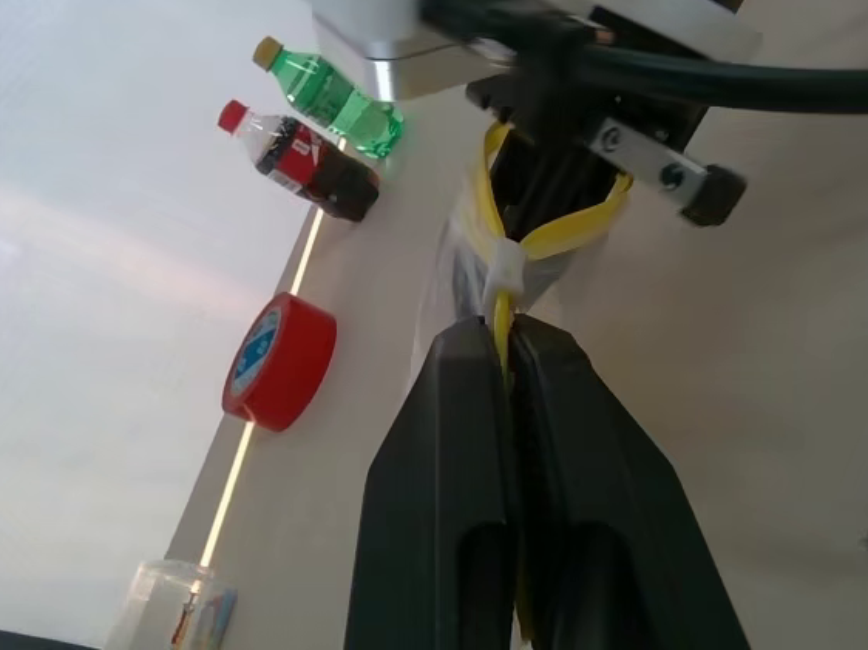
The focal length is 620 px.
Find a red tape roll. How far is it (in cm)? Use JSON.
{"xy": [278, 368], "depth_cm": 47.6}
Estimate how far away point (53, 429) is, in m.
0.739
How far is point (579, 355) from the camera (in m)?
0.078
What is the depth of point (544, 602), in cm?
6.5
